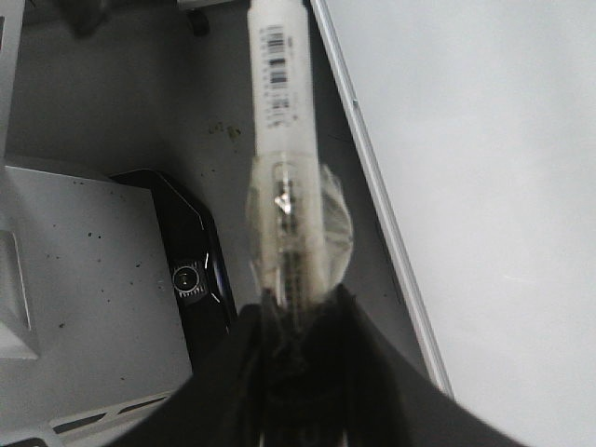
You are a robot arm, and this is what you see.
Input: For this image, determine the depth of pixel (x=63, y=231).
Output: About 597 millimeters.
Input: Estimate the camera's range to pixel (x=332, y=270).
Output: About 113 millimeters.
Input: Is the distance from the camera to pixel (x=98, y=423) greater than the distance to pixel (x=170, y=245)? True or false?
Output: False.
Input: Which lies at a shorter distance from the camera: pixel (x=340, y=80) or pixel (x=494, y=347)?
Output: Pixel (x=494, y=347).
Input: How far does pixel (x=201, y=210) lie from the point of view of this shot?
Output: About 1031 millimeters.
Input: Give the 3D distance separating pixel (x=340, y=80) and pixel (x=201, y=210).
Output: About 657 millimeters.
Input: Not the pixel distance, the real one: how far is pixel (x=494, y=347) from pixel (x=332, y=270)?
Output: About 282 millimeters.
